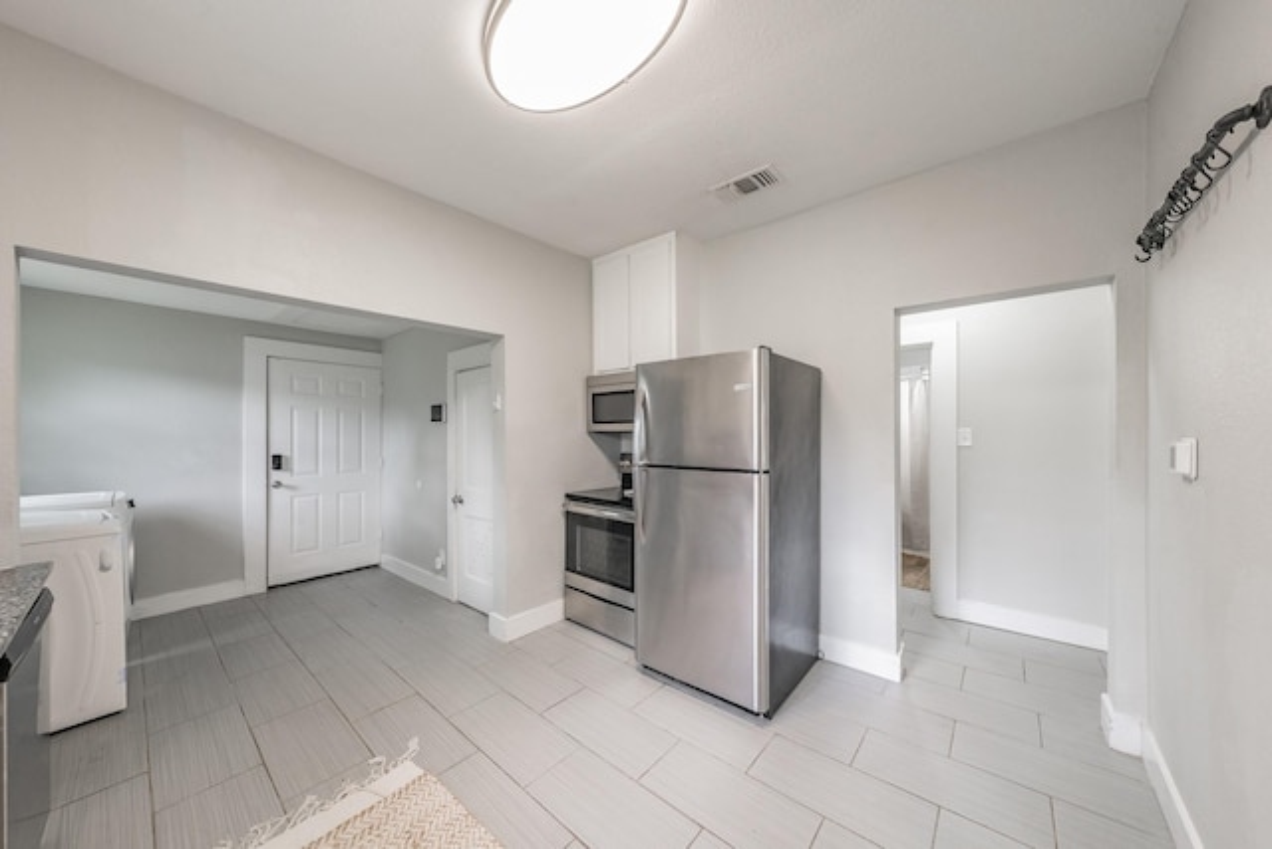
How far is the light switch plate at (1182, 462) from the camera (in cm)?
128.0
